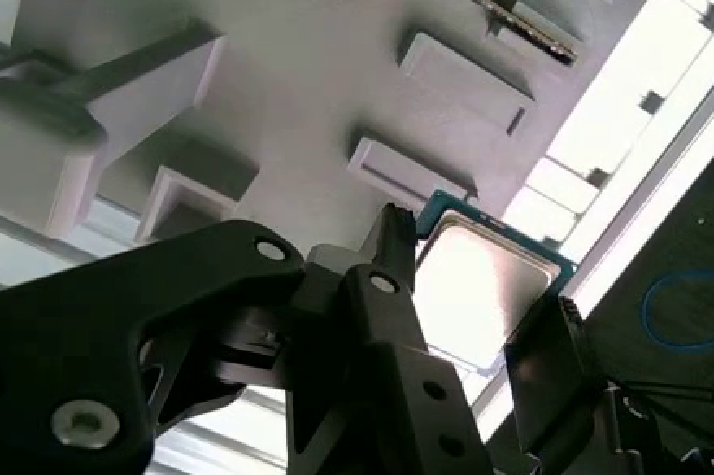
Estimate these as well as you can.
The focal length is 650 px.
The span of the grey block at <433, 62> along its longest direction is five centimetres.
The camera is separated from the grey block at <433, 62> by twenty-six centimetres.
